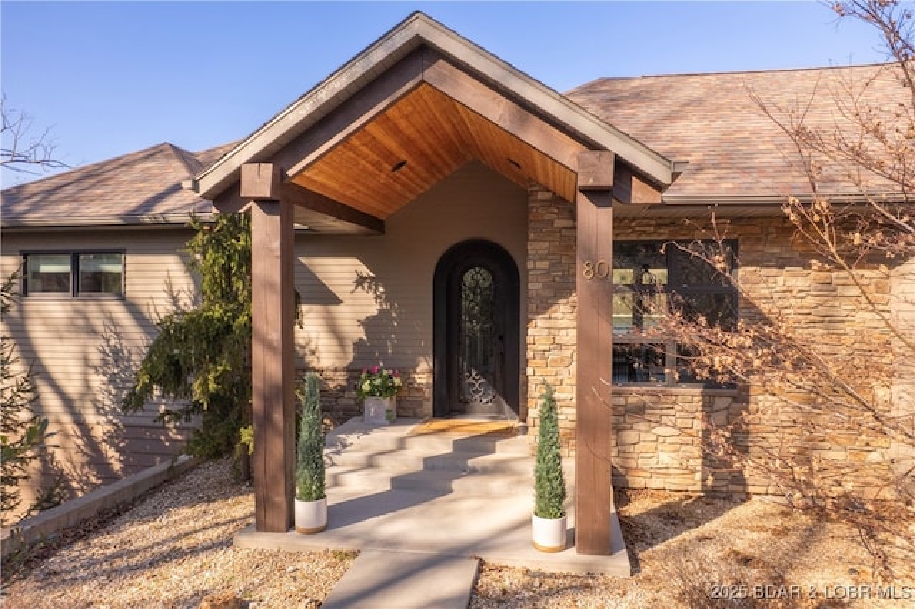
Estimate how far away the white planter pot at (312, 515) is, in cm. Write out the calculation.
Opposite edges: (310, 500), (310, 533)
Real span ≈ 28.7 cm
Span in pixels = 533 − 500 = 33 px
Focal length ≈ 510 px
Distance from the camera = focal length × real span ÷ span in pixels = 510 × 28.7 ÷ 33 = 443.5 cm
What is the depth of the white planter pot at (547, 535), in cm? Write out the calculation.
Opposite edges: (549, 518), (549, 552)
Real span ≈ 28.3 cm
Span in pixels = 552 − 518 = 34 px
Distance from the camera = focal length × real span ÷ span in pixels = 510 × 28.3 ÷ 34 = 424.5 cm
